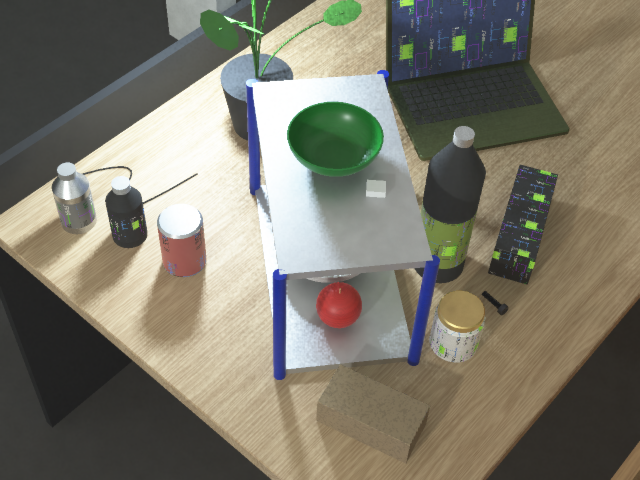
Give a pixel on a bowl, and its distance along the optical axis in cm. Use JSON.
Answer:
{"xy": [335, 138], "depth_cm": 150.4}

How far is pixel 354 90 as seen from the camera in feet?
5.18

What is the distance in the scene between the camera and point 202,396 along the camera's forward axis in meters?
1.52

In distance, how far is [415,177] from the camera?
1818 mm

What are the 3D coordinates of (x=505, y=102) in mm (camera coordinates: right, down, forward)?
(363, -269, 1936)

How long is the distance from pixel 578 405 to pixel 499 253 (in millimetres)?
857

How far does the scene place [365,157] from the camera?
147.2cm

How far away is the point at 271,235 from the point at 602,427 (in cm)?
105.5

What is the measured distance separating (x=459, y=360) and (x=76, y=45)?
6.538ft

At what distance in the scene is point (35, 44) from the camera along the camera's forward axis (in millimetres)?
3093

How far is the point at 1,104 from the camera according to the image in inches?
114.95

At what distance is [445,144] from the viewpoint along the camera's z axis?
1.86 m

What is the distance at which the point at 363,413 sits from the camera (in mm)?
1441

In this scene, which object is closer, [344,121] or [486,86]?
[344,121]

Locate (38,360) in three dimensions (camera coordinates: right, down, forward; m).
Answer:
(-0.589, 0.252, 2.068)

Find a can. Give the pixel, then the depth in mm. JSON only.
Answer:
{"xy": [182, 240], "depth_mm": 1578}

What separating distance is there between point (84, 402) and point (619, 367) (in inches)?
50.61

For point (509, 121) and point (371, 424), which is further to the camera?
point (509, 121)
